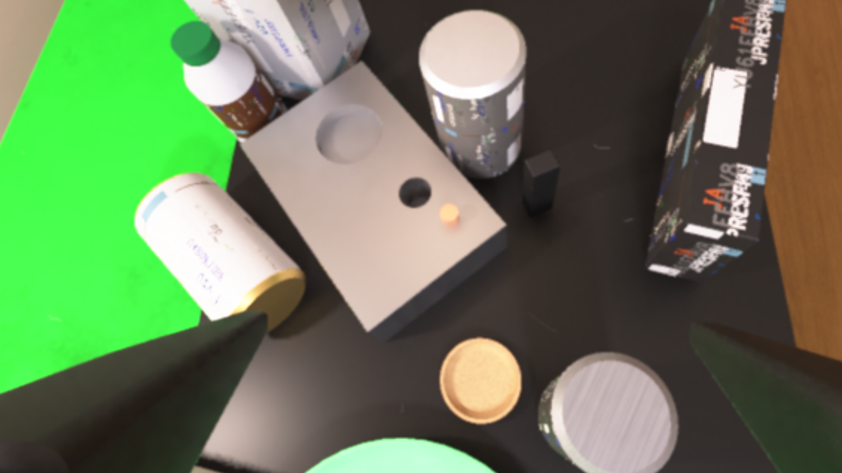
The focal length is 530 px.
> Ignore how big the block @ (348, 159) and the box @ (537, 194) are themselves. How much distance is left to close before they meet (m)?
0.028
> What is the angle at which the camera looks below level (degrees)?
69
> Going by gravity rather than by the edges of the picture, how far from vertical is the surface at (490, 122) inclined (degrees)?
0
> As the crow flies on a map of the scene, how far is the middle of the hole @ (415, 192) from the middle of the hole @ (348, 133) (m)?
0.072
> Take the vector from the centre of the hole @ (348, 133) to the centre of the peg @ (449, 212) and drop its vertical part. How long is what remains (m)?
0.105
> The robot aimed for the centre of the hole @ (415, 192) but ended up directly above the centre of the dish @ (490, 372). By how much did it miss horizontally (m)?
0.129
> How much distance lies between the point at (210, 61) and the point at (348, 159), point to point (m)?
0.118
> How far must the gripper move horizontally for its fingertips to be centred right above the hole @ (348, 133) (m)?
0.206
